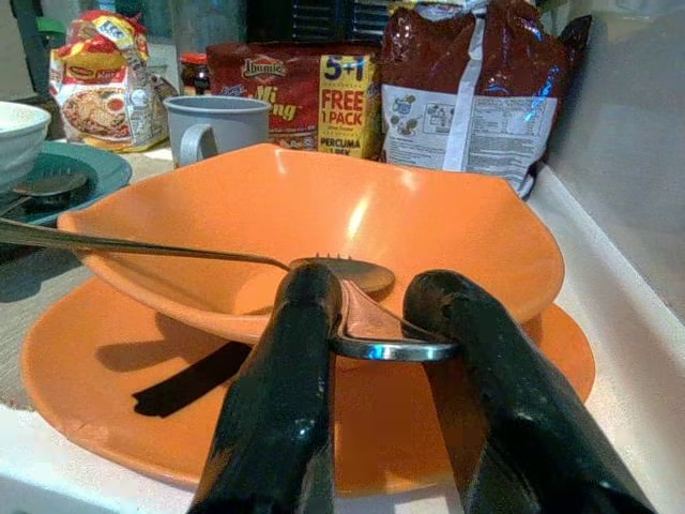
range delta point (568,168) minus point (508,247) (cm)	16.1
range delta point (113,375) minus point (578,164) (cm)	-16.5
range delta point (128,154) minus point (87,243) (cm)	34.7
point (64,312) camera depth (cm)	18.2
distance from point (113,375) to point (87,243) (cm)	5.6
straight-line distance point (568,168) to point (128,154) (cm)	44.4
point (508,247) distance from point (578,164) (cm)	18.8
